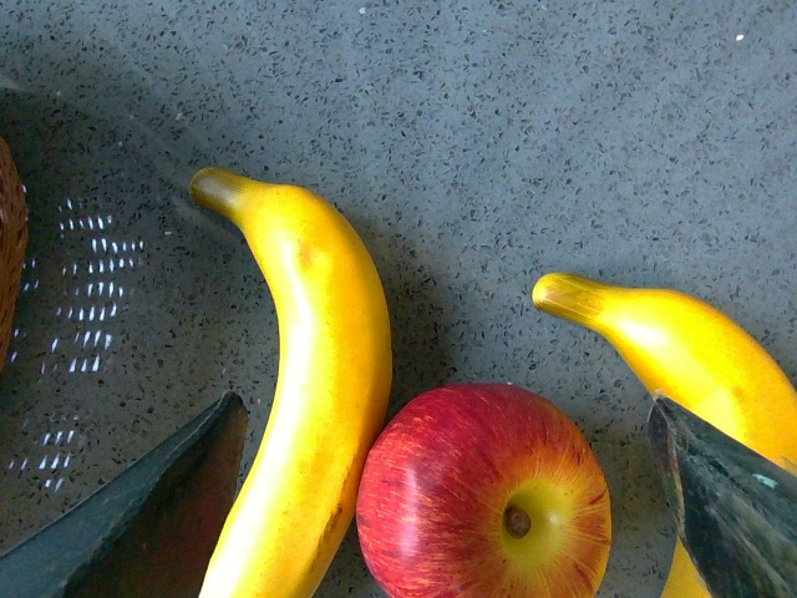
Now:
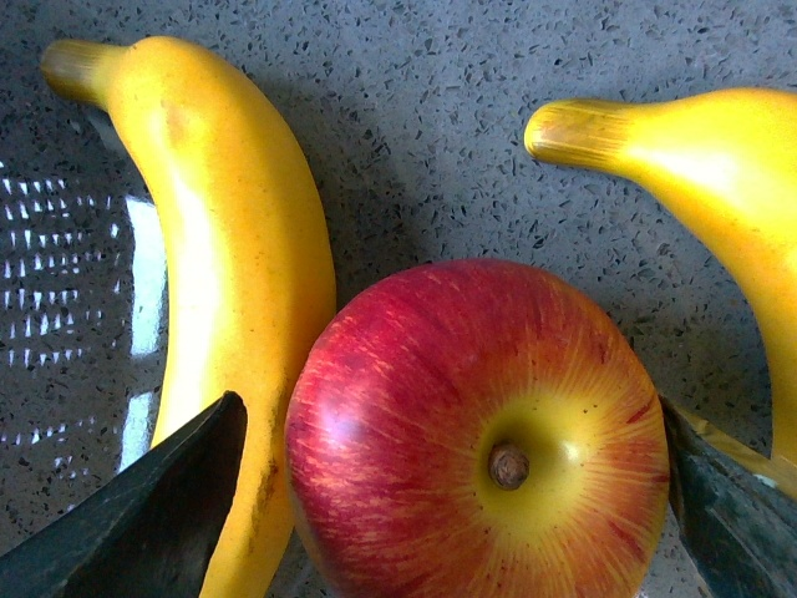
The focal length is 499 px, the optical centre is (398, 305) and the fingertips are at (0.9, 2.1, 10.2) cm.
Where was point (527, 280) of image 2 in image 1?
[539, 408]
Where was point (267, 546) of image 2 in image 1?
[322, 567]
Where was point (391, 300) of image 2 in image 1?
[459, 411]
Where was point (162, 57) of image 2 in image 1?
[300, 206]
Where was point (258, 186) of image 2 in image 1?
[359, 309]
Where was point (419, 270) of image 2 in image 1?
[470, 390]
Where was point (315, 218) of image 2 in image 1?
[388, 332]
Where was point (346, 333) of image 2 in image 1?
[429, 427]
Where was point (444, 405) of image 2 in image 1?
[489, 481]
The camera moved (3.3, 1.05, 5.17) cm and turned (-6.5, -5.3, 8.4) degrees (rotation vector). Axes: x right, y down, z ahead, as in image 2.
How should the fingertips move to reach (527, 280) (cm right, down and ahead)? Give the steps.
In image 1: (539, 408)
Lens distortion: small
With the camera's turn undone = (539, 408) rotated by (6.5, 5.3, -8.4) degrees = (598, 327)
Disparity in x = 598 − 527 = 71 px
Pixels from centre = 598 − 398 = 200 px
Depth = (focal length × move right − pixels from centre × move ahead) / disparity = (499 × 3.3 − 200 × 5.17) / 71 = (1646.7 − 1034) / 71 = 612.7 / 71 = 8.6 cm
Right of the camera = (x − centre x) × depth / focal length = (527 − 398) × 8.6 / 499 = 2.2 cm
Down from the camera = (y − centre y) × depth / focal length = (280 − 305) × 8.6 / 499 = -0.4 cm
From the fingertips = (right, down, depth) − fingertips = (2.2, -0.4, 8.6) − (0.9, 2.1, 10.2) = (1.3, -2.5, -1.6) cm
Between the fingers? no
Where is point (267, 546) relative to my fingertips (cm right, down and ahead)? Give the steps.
In image 1: (322, 567)
Lens distortion: small
With the camera's turn undone = (322, 567) rotated by (6.5, 5.3, -8.4) degrees = (404, 502)
Disparity in x = 404 − 267 = 137 px
Pixels from centre = 404 − 398 = 6 px
Depth = (focal length × move right − pixels from centre × move ahead) / disparity = (499 × 3.3 − 6 × 5.17) / 137 = (1646.7 − 31.02) / 137 = 1615.68 / 137 = 11.8 cm
Right of the camera = (x − centre x) × depth / focal length = (267 − 398) × 11.8 / 499 = -3.1 cm
Down from the camera = (y − centre y) × depth / focal length = (546 − 305) × 11.8 / 499 = 5.7 cm
From the fingertips = (right, down, depth) − fingertips = (-3.1, 5.7, 11.8) − (0.9, 2.1, 10.2) = (-4.0, 3.6, 1.6) cm
Between the fingers? no
